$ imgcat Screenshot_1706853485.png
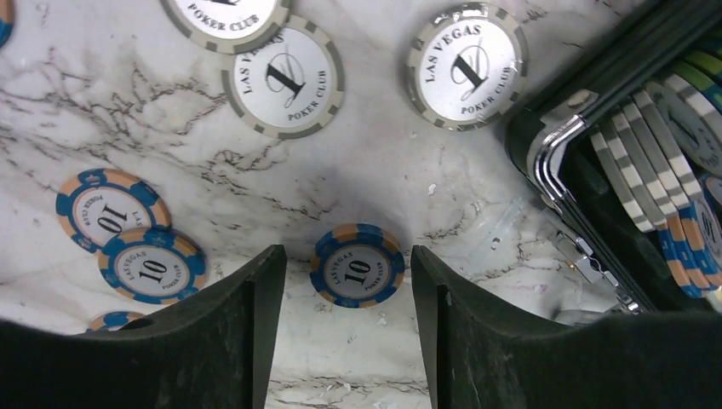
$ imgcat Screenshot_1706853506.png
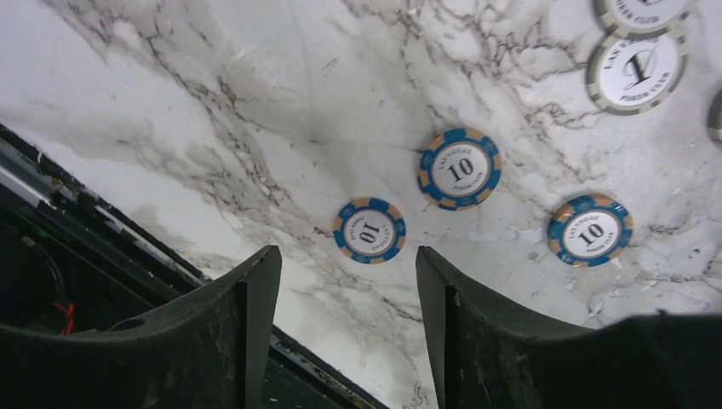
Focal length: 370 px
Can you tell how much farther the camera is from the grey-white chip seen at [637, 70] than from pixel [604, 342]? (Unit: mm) 122
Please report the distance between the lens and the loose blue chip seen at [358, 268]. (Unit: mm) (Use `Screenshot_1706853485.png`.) 155
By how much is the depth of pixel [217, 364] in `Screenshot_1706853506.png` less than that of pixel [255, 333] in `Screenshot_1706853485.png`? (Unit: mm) 22
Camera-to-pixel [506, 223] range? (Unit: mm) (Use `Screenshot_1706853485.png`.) 156
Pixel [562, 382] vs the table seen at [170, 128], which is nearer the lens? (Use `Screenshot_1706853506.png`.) pixel [562, 382]
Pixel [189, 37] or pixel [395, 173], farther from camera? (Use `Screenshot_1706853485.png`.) pixel [395, 173]
